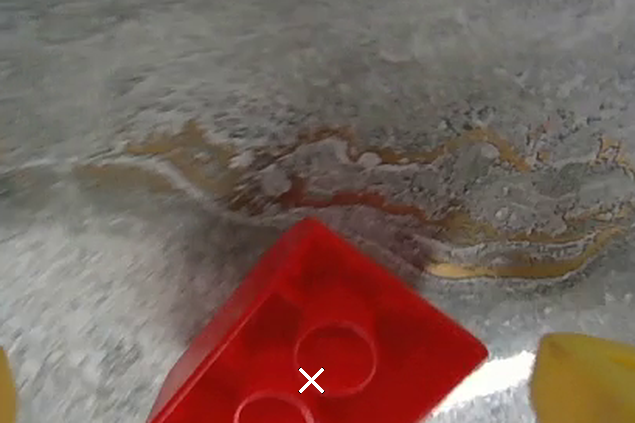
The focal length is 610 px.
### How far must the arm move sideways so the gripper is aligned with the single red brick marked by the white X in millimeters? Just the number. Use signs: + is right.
+6

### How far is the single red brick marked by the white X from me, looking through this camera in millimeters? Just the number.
90

